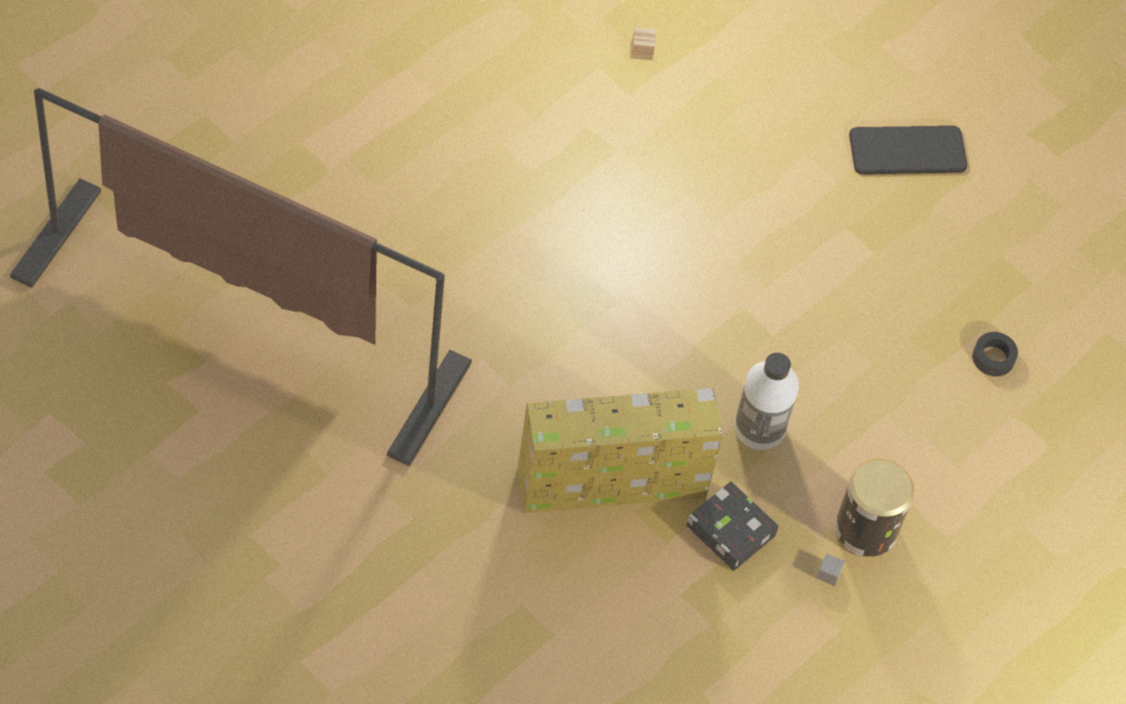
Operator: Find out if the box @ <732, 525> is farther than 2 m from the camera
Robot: Yes.
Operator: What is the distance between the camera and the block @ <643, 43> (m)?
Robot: 3.60
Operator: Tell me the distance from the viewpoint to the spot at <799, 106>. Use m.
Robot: 3.60
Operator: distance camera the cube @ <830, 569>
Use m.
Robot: 3.23
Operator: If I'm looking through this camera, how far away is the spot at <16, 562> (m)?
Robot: 3.18
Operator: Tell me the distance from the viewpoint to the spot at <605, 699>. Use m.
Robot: 3.15
